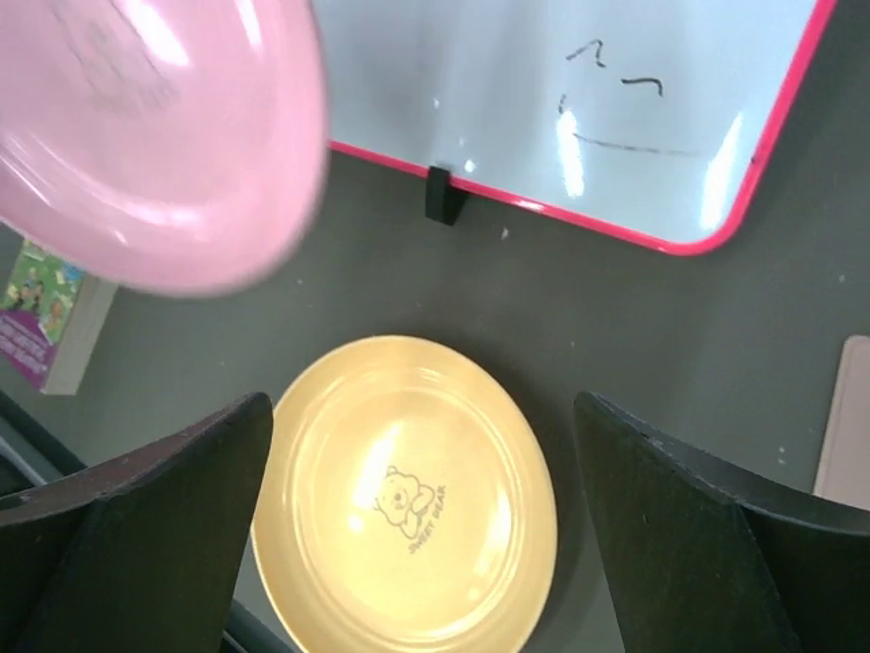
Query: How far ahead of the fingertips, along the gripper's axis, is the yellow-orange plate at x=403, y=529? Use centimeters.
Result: 3.1
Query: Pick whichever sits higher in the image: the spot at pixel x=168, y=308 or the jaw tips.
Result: the spot at pixel x=168, y=308
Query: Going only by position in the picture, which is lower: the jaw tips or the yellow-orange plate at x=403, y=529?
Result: the yellow-orange plate at x=403, y=529
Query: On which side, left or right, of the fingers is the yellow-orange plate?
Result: left
